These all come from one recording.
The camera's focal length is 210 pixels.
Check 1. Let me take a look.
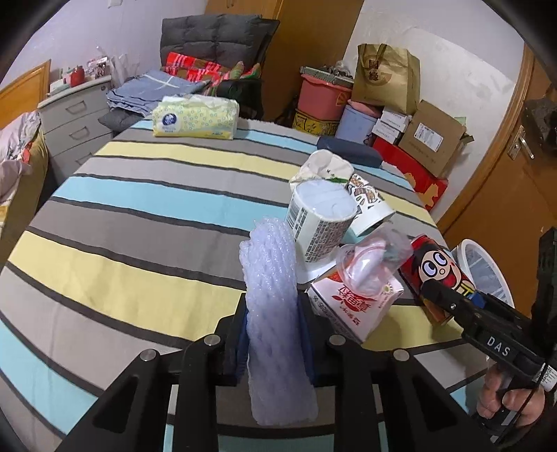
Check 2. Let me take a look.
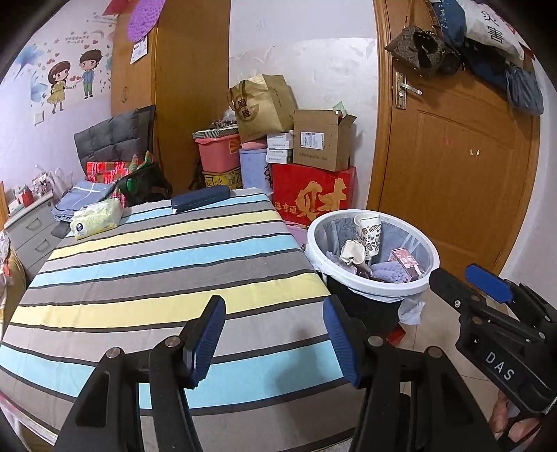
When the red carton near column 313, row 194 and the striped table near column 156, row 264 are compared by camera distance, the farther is the red carton.
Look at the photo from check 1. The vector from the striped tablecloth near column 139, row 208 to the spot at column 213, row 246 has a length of 8.8 cm.
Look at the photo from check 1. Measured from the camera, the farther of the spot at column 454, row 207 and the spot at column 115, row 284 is the spot at column 454, row 207.
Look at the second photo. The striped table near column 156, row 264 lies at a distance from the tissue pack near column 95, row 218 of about 25.2 cm.
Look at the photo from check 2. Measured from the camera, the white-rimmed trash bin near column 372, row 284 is 24.5 cm away.
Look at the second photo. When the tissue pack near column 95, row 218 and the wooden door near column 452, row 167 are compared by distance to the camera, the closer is the tissue pack.
